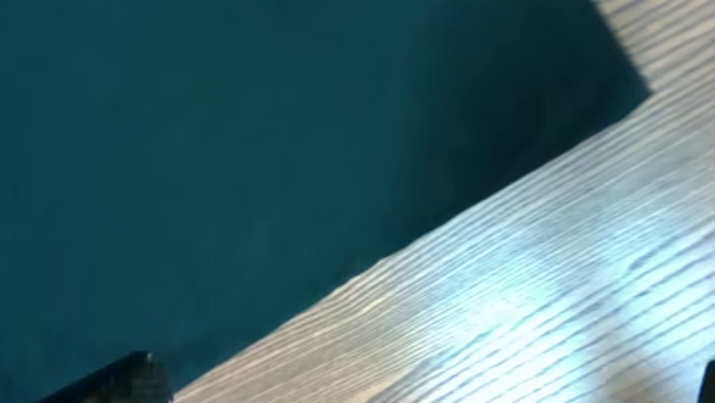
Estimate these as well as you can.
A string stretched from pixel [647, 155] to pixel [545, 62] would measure 0.077 m.
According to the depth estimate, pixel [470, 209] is 0.325 m from the camera.
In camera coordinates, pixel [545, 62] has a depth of 0.286 m.
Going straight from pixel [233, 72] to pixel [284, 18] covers 0.043 m.
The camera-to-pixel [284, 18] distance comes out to 0.307 m.
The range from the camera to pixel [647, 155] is 0.292 m.
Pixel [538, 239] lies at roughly 0.323 m from the camera.
